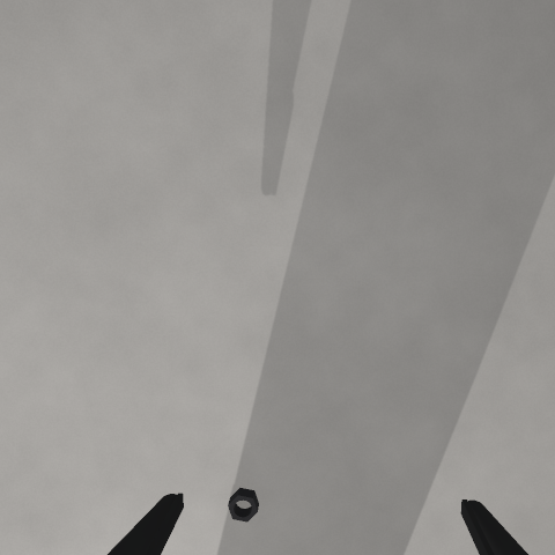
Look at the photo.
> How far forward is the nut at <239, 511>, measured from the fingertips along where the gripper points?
Approx. 8.1cm
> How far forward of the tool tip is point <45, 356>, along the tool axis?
Approx. 8.0cm
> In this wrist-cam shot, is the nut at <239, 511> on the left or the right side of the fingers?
Left
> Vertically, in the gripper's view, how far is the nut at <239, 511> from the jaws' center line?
5.7cm down
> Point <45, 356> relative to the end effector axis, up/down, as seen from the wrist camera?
2.2cm up
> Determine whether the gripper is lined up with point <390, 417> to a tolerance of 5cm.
Yes
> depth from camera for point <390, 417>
Approx. 23.4cm
